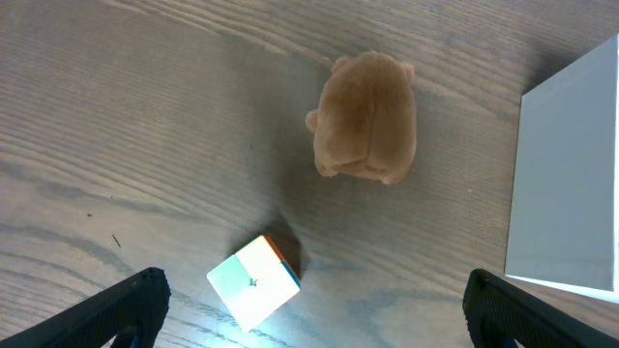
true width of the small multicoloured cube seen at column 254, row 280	5.1cm.
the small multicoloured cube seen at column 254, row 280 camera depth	22.5cm.
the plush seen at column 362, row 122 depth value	23.1cm.
